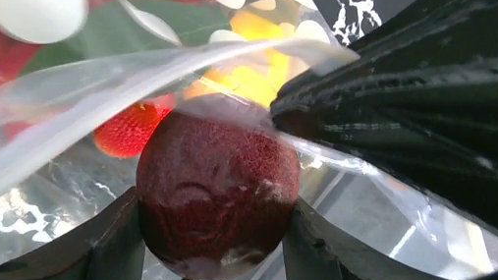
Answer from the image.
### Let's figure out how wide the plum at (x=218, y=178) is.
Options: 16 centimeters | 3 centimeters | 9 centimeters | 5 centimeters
5 centimeters

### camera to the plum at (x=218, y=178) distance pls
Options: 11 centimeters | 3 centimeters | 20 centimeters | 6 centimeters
11 centimeters

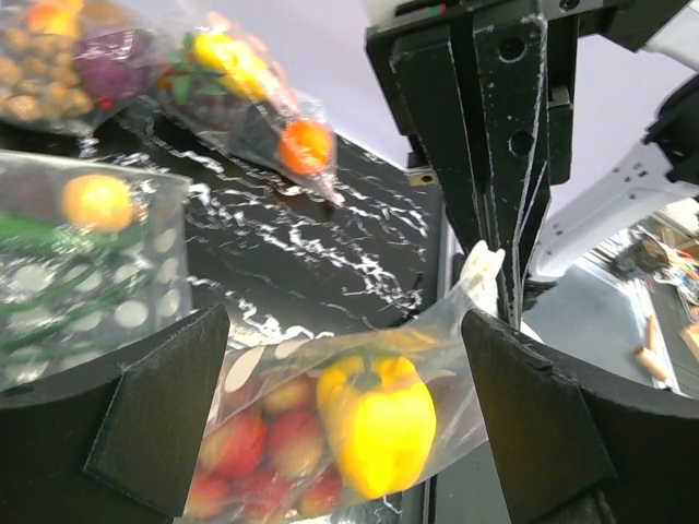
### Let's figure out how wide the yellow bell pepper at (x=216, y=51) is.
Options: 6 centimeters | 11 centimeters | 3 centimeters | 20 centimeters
6 centimeters

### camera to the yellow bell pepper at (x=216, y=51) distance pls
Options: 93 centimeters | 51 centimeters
51 centimeters

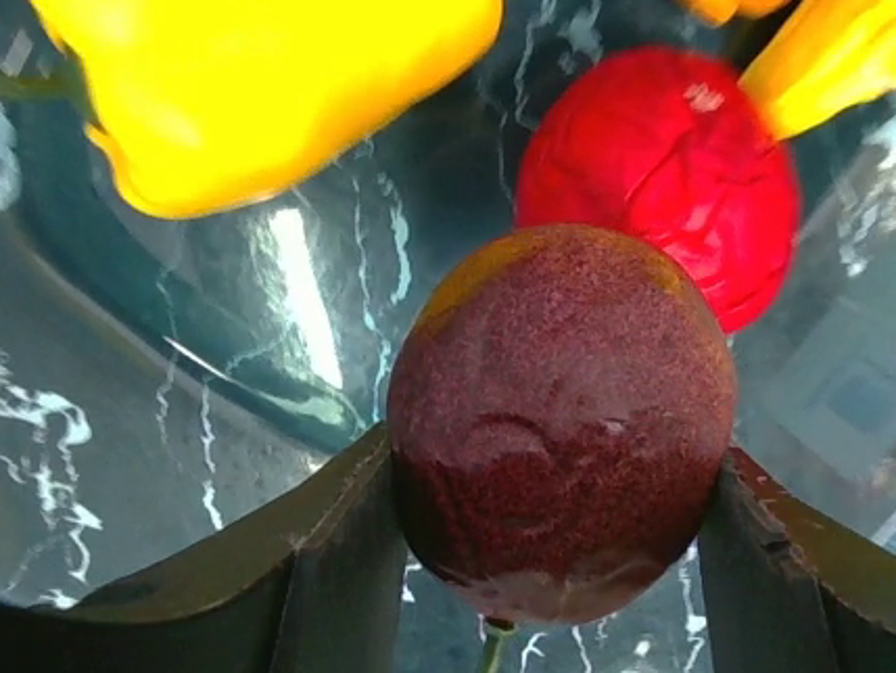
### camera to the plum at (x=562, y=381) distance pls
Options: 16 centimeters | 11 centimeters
11 centimeters

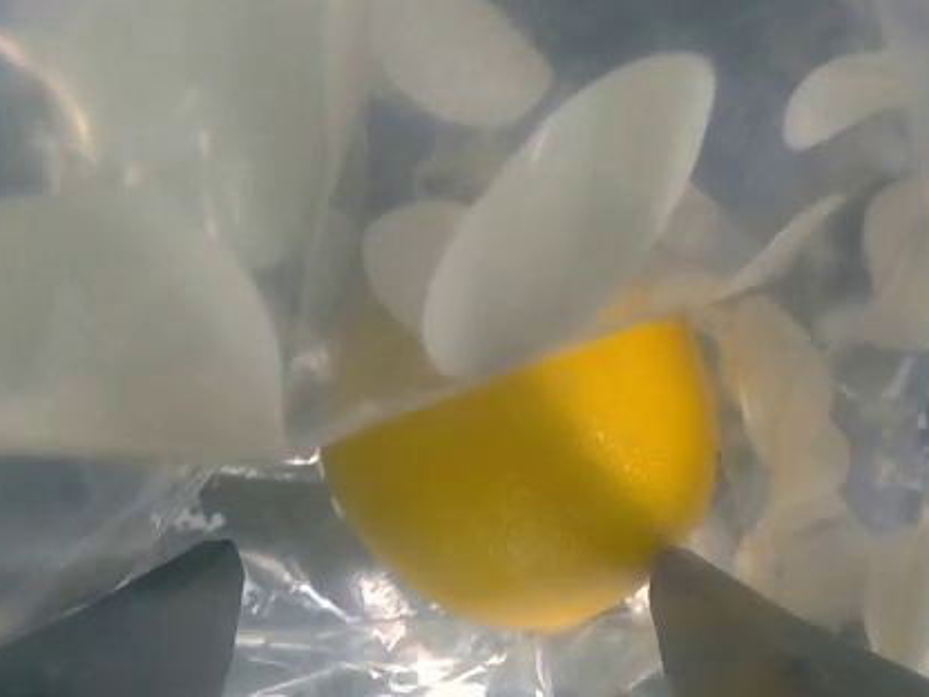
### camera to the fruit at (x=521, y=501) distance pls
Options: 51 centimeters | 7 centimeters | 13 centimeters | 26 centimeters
13 centimeters

